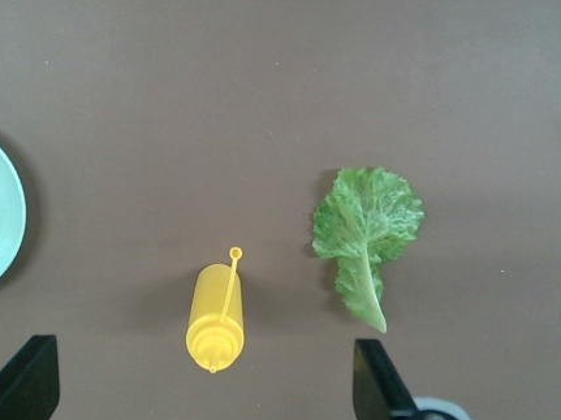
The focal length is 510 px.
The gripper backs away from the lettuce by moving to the left.
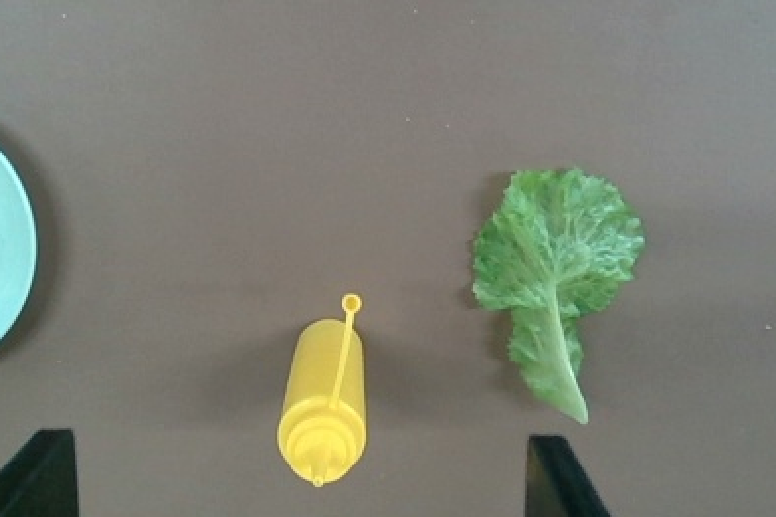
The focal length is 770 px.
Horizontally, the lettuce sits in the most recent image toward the right.
